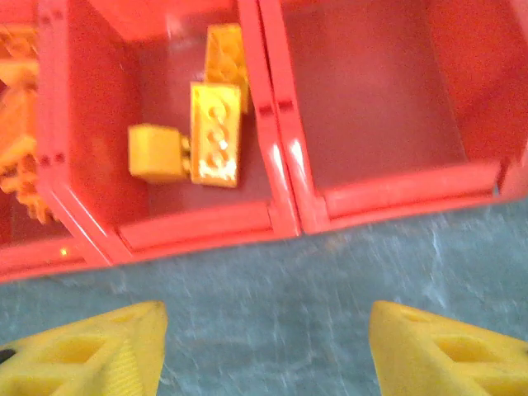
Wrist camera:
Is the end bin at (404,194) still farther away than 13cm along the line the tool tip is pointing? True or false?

False.

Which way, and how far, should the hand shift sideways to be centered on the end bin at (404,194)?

Right 7.3cm.

